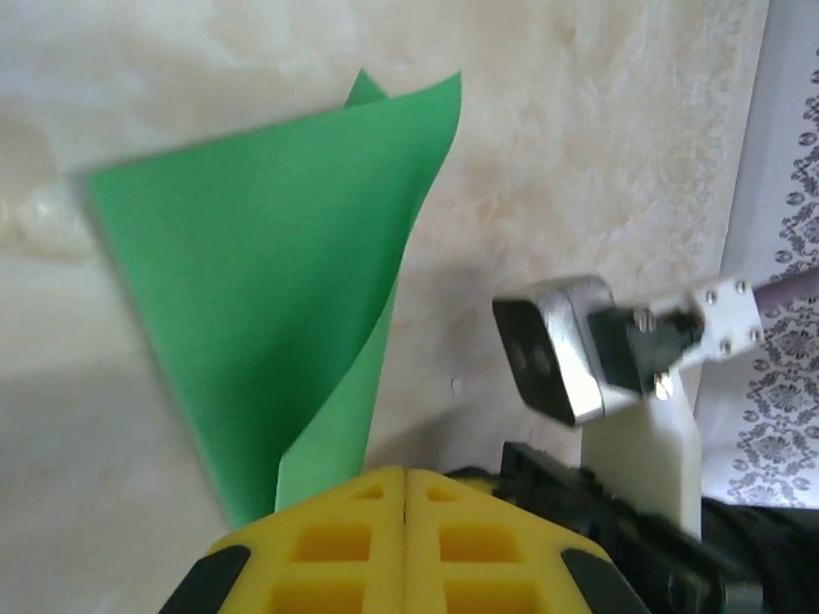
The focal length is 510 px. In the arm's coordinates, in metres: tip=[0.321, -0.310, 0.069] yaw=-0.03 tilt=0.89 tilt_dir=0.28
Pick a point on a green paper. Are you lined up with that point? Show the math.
Green paper: pixel (257, 242)
Spot straight below the gripper: (249, 417)
Offset right in the picture ≈ 0.005 m
Offset up in the picture ≈ 0.043 m
Picture right, in the arm's axes = (cos(yaw), sin(yaw)) = (cos(-0.03), sin(-0.03)) = (1.000, -0.030)
Picture up, in the arm's axes = (-sin(yaw), cos(yaw)) = (0.030, 1.000)
Move = offset right * picture right + offset up * picture up = 0.005 * (1.000, -0.030) + 0.043 * (0.030, 1.000) = (0.006, 0.043) m
Goal = tip + move = (0.321, -0.310) + (0.006, 0.043) = (0.327, -0.267) m
Length of the move = sqrt(0.006^2 + 0.043^2) = 0.043 m
Lined up (within 0.02 m)? 0.043 >= 0.02, so no
